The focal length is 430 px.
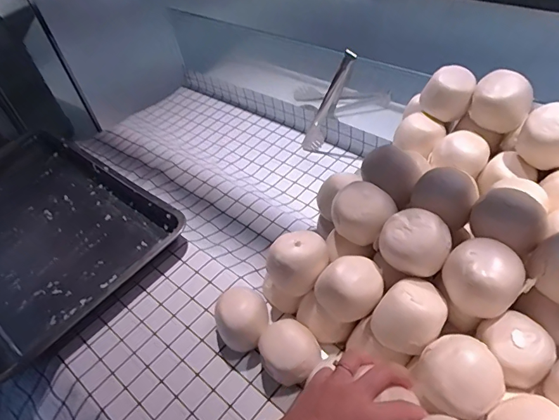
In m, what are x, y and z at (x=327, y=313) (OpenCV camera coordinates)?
(0.071, 0.151, 0.628)

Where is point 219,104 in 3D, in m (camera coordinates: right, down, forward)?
(-0.179, -0.315, 1.281)

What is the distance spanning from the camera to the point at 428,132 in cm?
74.2

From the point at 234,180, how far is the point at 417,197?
1.736 feet

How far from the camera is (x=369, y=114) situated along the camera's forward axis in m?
1.176

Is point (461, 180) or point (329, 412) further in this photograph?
point (461, 180)

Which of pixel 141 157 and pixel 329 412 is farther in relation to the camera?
pixel 141 157

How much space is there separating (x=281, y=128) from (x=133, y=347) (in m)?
0.694

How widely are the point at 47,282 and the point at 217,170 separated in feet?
1.483

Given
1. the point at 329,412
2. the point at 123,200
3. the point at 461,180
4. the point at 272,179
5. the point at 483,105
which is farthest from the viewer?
the point at 272,179

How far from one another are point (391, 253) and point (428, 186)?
12.0cm

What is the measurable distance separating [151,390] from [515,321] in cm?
51.3

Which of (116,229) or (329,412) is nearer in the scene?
(329,412)

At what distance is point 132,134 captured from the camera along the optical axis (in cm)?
121.0

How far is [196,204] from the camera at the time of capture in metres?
0.977

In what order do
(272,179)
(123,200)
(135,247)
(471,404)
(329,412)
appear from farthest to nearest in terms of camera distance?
(272,179) → (123,200) → (135,247) → (471,404) → (329,412)

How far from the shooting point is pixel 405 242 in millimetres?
550

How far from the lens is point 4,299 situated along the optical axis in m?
0.816

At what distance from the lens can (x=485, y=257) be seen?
52.0 centimetres

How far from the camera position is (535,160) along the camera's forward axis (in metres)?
0.654

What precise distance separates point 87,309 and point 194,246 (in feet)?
0.721

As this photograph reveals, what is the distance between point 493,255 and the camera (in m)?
0.522

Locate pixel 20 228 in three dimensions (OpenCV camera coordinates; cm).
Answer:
(-58.0, 4.0, 96.2)
